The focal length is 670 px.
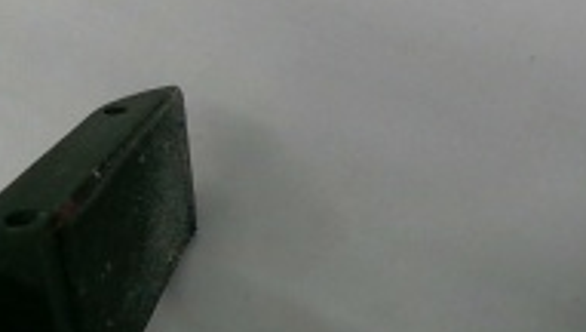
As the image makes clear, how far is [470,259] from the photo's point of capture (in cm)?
9.9

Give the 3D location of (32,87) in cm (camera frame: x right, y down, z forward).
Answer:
(-4.3, -1.3, 11.8)

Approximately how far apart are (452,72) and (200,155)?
44 mm

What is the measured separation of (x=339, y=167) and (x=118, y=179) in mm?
42

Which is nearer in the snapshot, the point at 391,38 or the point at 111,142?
the point at 111,142

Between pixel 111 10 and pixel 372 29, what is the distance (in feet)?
0.152

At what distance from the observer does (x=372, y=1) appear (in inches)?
4.61

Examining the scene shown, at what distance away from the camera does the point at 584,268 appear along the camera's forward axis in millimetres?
96

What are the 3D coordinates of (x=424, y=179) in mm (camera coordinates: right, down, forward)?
(21, 2, 104)

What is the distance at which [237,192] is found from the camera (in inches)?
4.22

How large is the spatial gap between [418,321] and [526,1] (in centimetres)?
5.9

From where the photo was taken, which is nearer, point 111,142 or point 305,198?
point 111,142

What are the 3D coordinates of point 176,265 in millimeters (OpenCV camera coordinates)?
(-16, 14, 103)

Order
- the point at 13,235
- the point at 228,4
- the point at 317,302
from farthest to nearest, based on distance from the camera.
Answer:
the point at 228,4
the point at 317,302
the point at 13,235

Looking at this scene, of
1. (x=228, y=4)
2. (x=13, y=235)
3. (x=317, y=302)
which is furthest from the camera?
(x=228, y=4)

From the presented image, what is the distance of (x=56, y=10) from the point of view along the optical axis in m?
0.124

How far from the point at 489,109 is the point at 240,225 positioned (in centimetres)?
4.4

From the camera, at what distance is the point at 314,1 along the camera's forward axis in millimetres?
118

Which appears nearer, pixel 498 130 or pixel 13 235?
pixel 13 235

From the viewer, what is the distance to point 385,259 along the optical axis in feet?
0.329

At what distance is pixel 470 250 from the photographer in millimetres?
99

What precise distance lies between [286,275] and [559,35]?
62 mm

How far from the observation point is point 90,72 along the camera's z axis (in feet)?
0.388
